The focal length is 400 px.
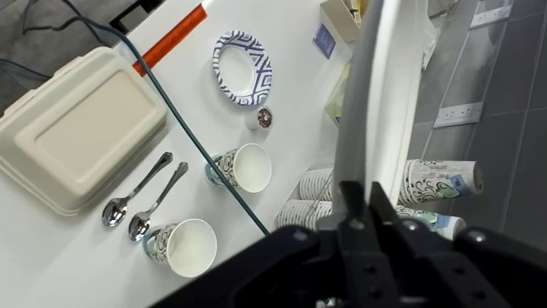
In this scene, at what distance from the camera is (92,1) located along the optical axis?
153.2cm

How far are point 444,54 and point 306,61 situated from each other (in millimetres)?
505

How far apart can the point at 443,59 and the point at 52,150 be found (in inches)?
43.22

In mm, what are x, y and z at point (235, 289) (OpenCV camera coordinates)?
(-9, 33, 96)

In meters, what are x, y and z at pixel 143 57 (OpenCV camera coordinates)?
(-0.223, -0.166, 0.705)

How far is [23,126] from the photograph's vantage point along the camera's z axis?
1.693ft

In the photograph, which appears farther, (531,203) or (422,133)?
(422,133)

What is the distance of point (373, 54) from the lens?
0.167 metres

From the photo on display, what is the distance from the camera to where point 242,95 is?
33.16 inches

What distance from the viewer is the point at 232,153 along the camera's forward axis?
0.707m

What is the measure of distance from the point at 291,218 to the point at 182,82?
1.181 ft

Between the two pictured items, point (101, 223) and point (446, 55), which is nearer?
point (101, 223)

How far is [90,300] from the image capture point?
613mm

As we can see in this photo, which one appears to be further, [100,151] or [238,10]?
[238,10]

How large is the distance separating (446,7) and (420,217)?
962 millimetres

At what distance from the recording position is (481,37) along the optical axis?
1195 millimetres

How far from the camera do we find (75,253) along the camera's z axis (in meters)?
0.604
